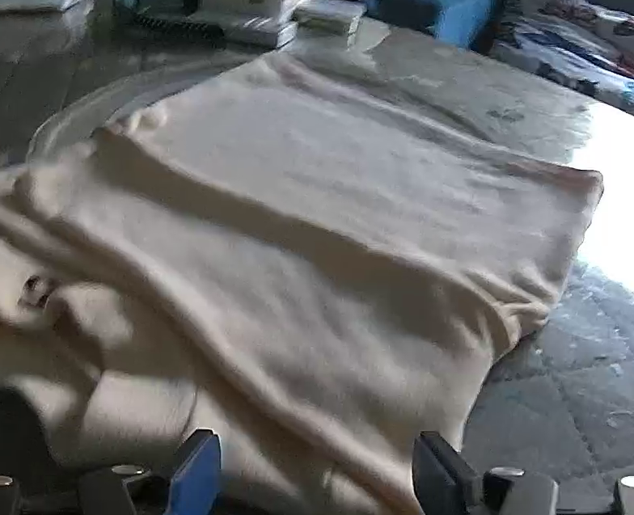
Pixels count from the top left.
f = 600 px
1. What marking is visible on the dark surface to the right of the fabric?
The surface is marked with thin lines that cross one another.
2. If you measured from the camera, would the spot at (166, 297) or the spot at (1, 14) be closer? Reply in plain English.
The spot at (166, 297), by the look of it.
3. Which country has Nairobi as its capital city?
Kenya
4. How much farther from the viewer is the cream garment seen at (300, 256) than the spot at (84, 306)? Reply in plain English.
Something like 6.3 cm.
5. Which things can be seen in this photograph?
Beige fabric, a grey surface, gripper fingers, patterned cloth, and a blue object
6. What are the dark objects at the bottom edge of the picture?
Gripper fingers
